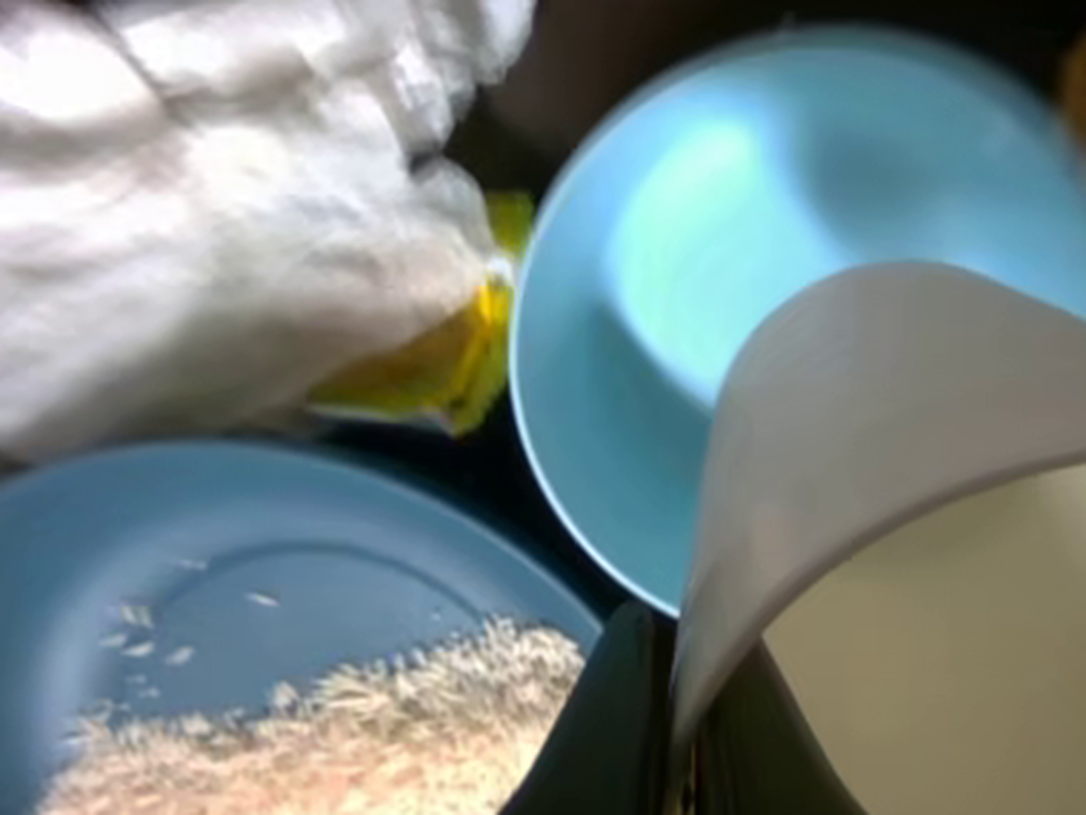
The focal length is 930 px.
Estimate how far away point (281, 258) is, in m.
0.200
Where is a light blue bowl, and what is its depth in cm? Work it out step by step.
Location: (813, 258)
Edges: (520, 430), (1057, 120)
Size in pixels = √((1057 - 520)² + (430 - 120)²) = 620 px
Physical size ≈ 11.9 cm
Depth = focal length × physical size / size in pixels = 930 × 11.9 / 620 = 17.9 cm
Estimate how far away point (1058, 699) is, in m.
0.134
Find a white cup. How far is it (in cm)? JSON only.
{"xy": [1041, 576], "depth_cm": 14.5}
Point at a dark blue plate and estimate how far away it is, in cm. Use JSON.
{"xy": [72, 601], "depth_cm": 23.2}
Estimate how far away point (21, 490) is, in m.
0.184
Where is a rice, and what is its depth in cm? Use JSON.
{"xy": [301, 744], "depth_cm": 24.3}
